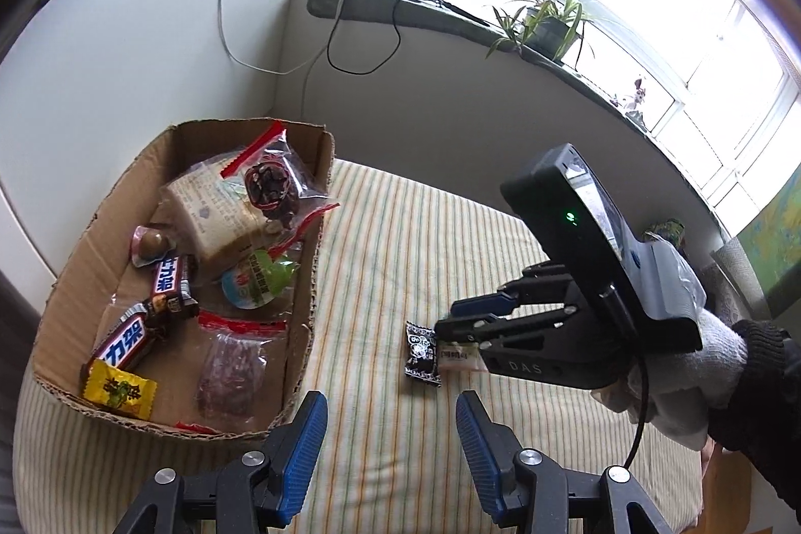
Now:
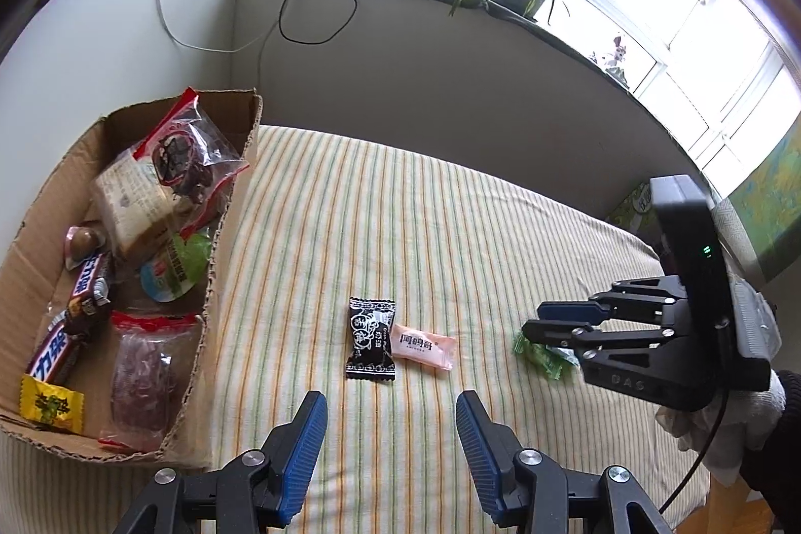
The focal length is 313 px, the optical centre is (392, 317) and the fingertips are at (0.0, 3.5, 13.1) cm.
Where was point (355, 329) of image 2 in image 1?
[410, 346]
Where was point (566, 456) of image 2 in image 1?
[573, 461]
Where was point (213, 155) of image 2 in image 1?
[303, 188]
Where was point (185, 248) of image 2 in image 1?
[271, 264]
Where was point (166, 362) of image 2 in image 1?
[262, 361]
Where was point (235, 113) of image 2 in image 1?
[306, 144]
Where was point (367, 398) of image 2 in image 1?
[417, 402]
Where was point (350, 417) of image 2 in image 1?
[402, 417]
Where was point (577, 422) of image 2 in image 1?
[590, 434]
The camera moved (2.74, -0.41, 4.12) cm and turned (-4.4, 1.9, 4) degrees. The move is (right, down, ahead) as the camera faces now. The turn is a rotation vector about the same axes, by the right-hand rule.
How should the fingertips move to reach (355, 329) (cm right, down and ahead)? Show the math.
In image 1: (410, 346)
Lens distortion: small
Corrected for the turn = (410, 346) rotated by (4.4, -1.9, -4) degrees = (401, 321)
Disparity in x = 401 - 355 = 46 px
Pixels from centre = 401 - 392 = 9 px
Depth = (focal length * move right - pixels from centre * move ahead) / disparity = (313 * 2.74 - 9 * 4.12) / 46 = (857.62 - 37.08) / 46 = 820.54 / 46 = 17.8 cm
Right of the camera = (x - centre x) * depth / focal length = (355 - 392) * 17.8 / 313 = -2.1 cm
Down from the camera = (y - centre y) * depth / focal length = (329 - 317) * 17.8 / 313 = 0.7 cm
Offset = (right, down, depth) - fingertips = (-2.1, 0.7, 17.8) - (0.0, 3.5, 13.1) = (-2.1, -2.8, 4.7) cm
Between the fingers? no
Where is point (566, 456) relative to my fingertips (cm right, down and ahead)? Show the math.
In image 1: (573, 461)
Lens distortion: too large to triangulate
Depth ~ 18.7 cm
Right of the camera ~ 12.7 cm
Down from the camera ~ 10.1 cm
Offset = (right, down, depth) - fingertips = (12.7, 10.1, 18.7) - (0.0, 3.5, 13.1) = (12.7, 6.6, 5.6) cm
Between the fingers? no
